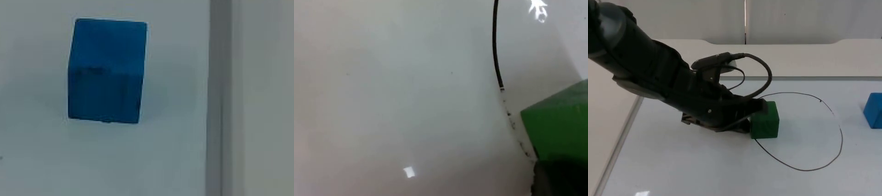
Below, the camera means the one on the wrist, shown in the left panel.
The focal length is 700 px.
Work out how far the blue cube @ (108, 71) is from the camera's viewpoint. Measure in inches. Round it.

17

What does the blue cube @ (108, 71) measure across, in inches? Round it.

2

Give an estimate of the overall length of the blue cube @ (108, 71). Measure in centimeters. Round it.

7

